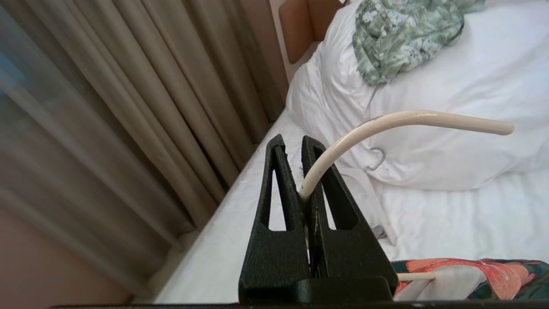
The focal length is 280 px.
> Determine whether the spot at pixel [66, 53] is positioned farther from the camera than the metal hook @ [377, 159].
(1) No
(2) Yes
2
